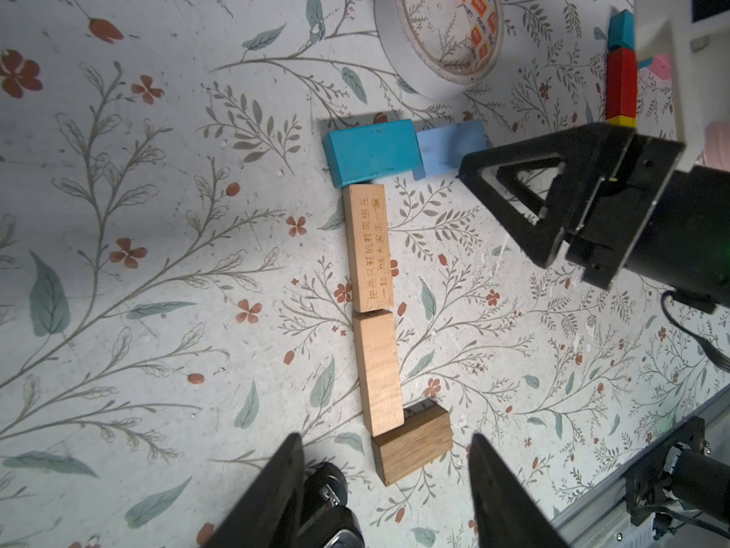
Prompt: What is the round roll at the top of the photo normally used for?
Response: It looks like a roll of tape, which is used for sticking or sealing things.

Prompt: What depth would a depth sensor at the camera report for the teal block at (374,152)?
Response: Close to 0.191 m.

Prompt: please estimate depth for the light blue block at (448,148)
Response: That's 0.211 m.

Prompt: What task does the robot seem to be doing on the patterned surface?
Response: Arranging blocks in a line

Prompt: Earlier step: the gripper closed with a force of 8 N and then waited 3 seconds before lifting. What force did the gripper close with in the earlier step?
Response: 8 N

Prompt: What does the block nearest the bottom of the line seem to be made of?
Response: It seems to be made of wood.

Prompt: What is the Euclidean distance between the teal block at (374,152) and the light blue block at (448,148)?
Response: It comes to 0.057 m.

